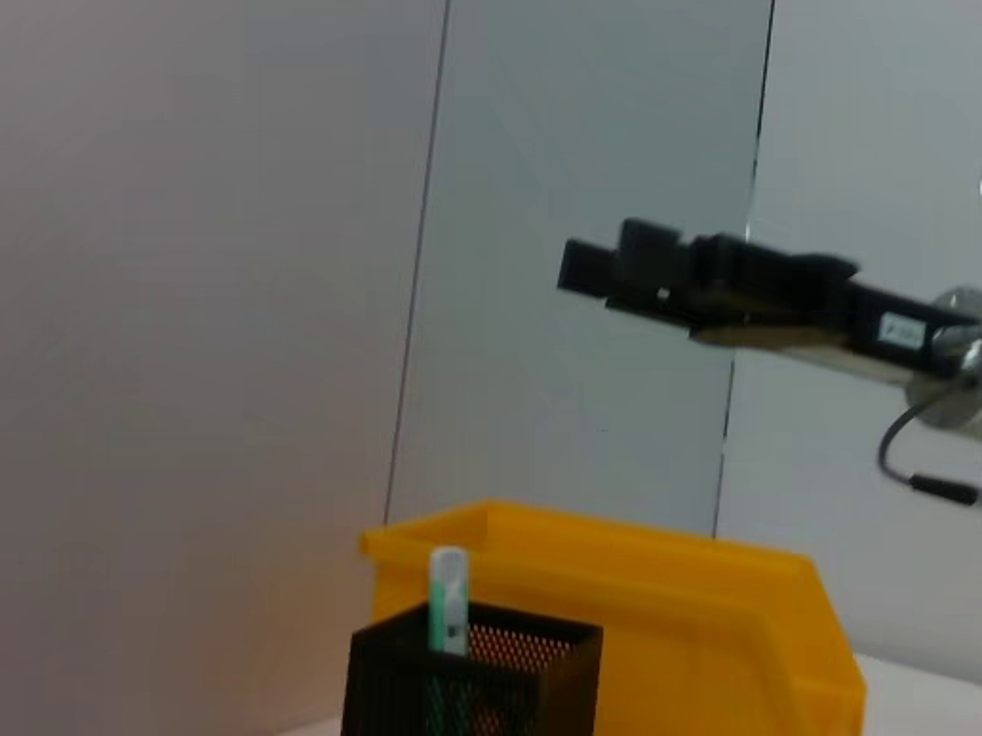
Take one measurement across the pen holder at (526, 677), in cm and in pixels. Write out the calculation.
Physical size ~ 9.4 cm
Edges: (349, 669), (598, 669)
Apparent size = 598 - 349 = 249 px
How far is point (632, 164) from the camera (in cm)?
84.2
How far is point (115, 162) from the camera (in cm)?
50.3
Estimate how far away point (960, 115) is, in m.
0.916
